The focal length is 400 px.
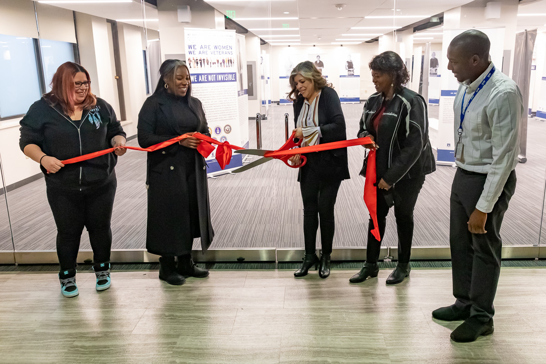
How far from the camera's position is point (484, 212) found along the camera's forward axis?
2.11 m

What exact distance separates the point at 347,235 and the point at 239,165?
2.59 m

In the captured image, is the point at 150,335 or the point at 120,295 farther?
the point at 120,295

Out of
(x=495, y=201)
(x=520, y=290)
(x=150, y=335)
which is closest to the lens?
(x=495, y=201)

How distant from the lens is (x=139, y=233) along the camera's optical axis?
158 inches

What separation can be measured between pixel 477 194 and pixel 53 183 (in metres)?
2.73

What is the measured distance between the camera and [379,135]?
2.73 meters

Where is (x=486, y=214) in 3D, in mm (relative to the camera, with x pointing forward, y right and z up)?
(2137, 1143, -172)

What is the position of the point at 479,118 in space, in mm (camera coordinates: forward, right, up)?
(2102, 1088, 332)

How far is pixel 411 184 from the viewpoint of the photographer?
2797 mm

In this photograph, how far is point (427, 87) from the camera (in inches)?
244

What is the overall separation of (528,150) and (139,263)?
376 cm

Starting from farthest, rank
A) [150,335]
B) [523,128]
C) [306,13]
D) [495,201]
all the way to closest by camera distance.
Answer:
1. [306,13]
2. [523,128]
3. [150,335]
4. [495,201]

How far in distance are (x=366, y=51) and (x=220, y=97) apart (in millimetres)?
2845

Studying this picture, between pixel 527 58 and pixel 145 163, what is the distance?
11.8ft

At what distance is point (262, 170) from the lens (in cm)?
661

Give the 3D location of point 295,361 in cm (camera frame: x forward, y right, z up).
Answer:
(221, 12, -100)

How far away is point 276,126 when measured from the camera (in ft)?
13.6

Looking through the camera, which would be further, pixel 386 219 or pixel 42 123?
pixel 386 219

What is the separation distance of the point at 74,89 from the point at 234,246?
1847mm

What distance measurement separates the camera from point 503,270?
3283 millimetres

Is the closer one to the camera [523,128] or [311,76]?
[311,76]

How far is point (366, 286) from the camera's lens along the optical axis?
3051 mm
